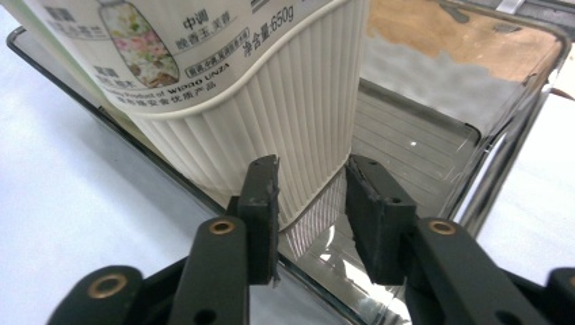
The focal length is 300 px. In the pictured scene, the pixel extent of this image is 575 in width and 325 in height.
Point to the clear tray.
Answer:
(475, 168)

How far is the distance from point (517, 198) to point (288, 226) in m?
0.135

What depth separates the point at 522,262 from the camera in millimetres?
154

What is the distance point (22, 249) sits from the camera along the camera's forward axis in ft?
0.626

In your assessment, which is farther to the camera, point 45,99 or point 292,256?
point 45,99

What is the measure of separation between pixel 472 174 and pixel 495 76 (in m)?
0.057

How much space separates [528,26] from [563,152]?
0.094 metres

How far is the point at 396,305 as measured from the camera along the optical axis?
0.493 ft

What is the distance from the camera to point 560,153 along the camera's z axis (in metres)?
0.181

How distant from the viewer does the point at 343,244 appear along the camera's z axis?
0.168 m

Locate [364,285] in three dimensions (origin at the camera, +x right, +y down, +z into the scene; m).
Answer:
(0.041, 0.066, 0.157)

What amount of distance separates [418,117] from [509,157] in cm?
10.4

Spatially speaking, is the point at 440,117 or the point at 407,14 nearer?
the point at 407,14

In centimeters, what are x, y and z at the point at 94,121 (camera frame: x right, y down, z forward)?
(-15.8, -3.3, 24.0)

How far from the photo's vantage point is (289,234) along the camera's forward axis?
17.5 centimetres

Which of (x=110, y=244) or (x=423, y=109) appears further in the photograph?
(x=423, y=109)

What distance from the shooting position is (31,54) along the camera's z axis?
171 mm

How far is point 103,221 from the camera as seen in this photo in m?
0.193
